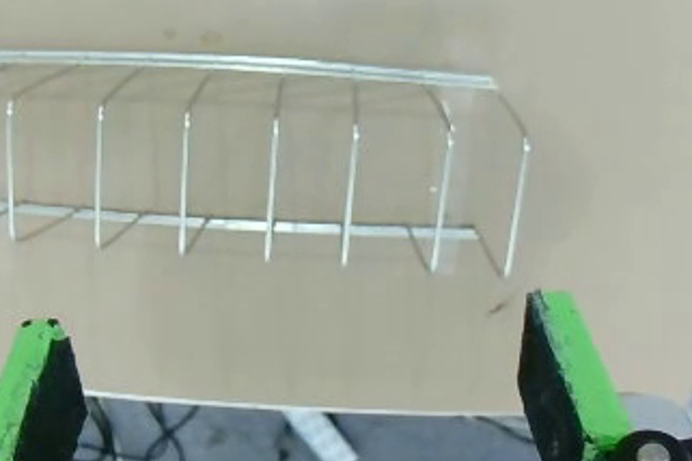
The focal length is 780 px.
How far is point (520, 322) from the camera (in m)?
0.432
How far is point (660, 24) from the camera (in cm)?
40.1
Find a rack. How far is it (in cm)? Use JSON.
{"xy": [277, 149], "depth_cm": 42.1}
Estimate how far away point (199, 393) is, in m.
0.450
